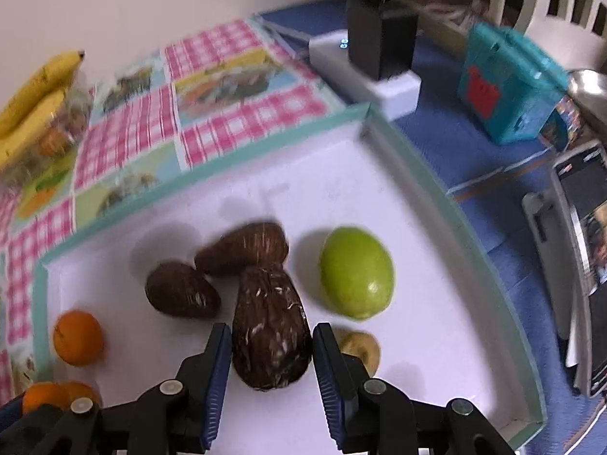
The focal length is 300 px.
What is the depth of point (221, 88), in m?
0.25
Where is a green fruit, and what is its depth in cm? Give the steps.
Position in the image: (355, 264)
Opposite edges: (356, 227), (356, 319)
Size in pixels = 319 - 227 = 92 px
Physical size ≈ 4.4 cm
Depth = focal length * physical size / size in pixels = 300 * 4.4 / 92 = 14.3 cm
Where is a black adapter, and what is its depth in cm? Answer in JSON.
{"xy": [381, 30], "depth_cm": 14.5}
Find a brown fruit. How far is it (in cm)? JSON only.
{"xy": [258, 243], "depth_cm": 15.2}
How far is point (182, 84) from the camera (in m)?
0.29
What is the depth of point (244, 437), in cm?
14.0
